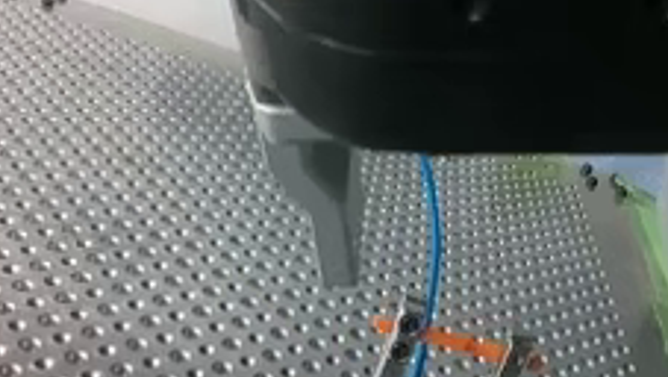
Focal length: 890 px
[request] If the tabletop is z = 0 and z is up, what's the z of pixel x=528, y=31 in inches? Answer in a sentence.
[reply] Measured up from the tabletop, pixel x=528, y=31 is at 9.8 inches.
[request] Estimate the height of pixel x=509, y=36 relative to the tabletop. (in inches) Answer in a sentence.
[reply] Pixel x=509, y=36 is 9.8 inches above the tabletop.
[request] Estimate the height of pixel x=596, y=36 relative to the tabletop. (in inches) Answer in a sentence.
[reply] Pixel x=596, y=36 is 9.9 inches above the tabletop.
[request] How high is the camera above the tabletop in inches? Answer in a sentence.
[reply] The lens's height over the tabletop is 10.4 inches.
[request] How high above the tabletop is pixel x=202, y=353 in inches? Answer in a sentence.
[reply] Pixel x=202, y=353 is 0.0 inches above the tabletop.
